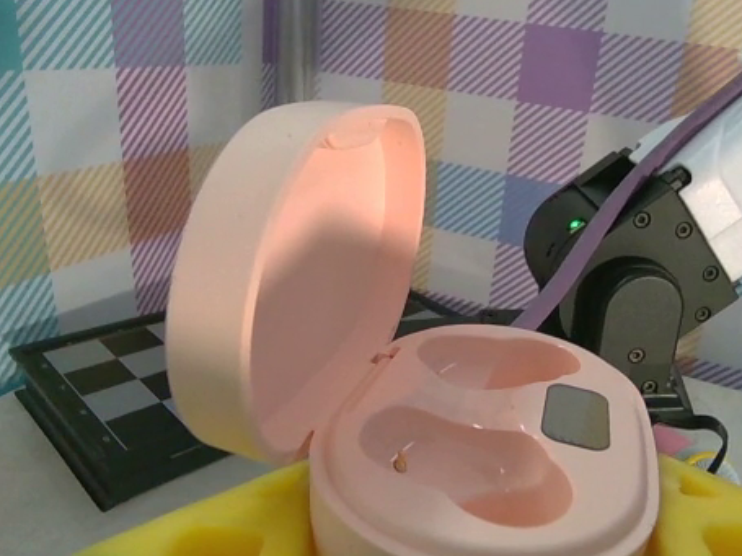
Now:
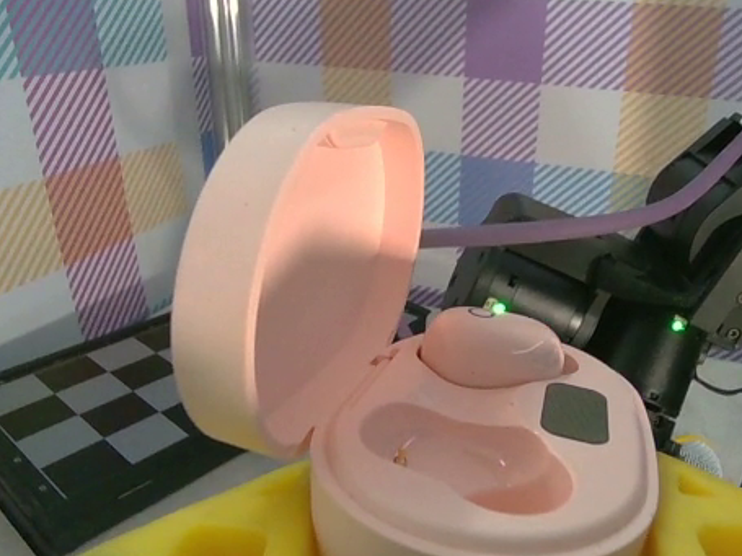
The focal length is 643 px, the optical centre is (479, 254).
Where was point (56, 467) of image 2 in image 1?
[118, 422]
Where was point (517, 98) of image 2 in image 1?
[565, 124]
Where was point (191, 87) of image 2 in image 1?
[259, 90]
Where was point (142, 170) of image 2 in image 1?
[207, 163]
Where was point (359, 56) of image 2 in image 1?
[418, 73]
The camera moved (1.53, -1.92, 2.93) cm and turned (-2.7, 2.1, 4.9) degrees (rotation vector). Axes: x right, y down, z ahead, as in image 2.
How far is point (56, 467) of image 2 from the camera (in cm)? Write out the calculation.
Same point in image 1: (118, 422)
Lens distortion: small
With the camera's turn undone = (118, 422) rotated by (2.7, -2.1, -4.9) degrees = (106, 425)
Shift in x = 106 - 56 = 50 px
Pixels from centre = 106 - 479 = -373 px
Depth = (focal length × move right - pixels from centre × move ahead) / shift = (643 × 1.53 - (-373) × 2.93) / 50 = (983.79 - (-1092.89)) / 50 = 2076.68 / 50 = 41.5 cm
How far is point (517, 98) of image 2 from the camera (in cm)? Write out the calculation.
Same point in image 1: (565, 124)
Lens distortion: small
With the camera's turn undone = (565, 124) rotated by (2.7, -2.1, -4.9) degrees = (529, 87)
Shift in x = 529 - 517 = 12 px
Pixels from centre = 529 - 479 = 50 px
Depth = (focal length × move right - pixels from centre × move ahead) / shift = (643 × 1.53 - 50 × 2.93) / 12 = (983.79 - 146.5) / 12 = 837.29 / 12 = 69.8 cm
